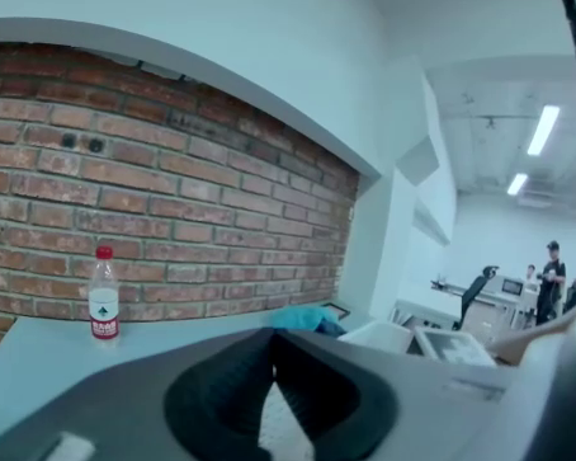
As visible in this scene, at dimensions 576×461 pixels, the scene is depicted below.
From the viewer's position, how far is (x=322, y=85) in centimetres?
56.0

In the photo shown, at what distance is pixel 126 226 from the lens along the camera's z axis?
1.216 feet

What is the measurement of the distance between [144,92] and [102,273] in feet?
1.46

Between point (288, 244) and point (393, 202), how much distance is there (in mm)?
579

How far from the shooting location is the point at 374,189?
0.93 meters

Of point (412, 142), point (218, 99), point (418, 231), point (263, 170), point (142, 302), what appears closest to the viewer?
point (142, 302)

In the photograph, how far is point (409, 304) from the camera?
1.09 m

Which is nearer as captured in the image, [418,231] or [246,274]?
[246,274]

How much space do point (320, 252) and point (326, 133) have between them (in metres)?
0.49

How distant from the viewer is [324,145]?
702mm

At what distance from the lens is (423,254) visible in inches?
89.63

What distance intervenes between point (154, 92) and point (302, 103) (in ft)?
1.34

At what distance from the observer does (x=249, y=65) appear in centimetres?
38.5

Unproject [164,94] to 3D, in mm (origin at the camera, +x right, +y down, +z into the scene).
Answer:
(-313, -360, 379)

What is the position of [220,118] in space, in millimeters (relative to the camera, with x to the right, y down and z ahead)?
(-191, -327, 492)

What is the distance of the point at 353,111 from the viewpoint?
2.255ft

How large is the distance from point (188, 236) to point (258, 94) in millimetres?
430

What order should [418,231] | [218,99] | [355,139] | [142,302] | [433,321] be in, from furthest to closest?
[418,231], [433,321], [355,139], [218,99], [142,302]

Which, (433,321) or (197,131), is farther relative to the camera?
(433,321)

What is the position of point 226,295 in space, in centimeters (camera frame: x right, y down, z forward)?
(-19.6, 20.9, 57.6)

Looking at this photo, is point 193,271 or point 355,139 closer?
point 193,271

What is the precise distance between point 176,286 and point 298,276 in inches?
18.81

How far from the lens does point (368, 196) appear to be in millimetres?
954
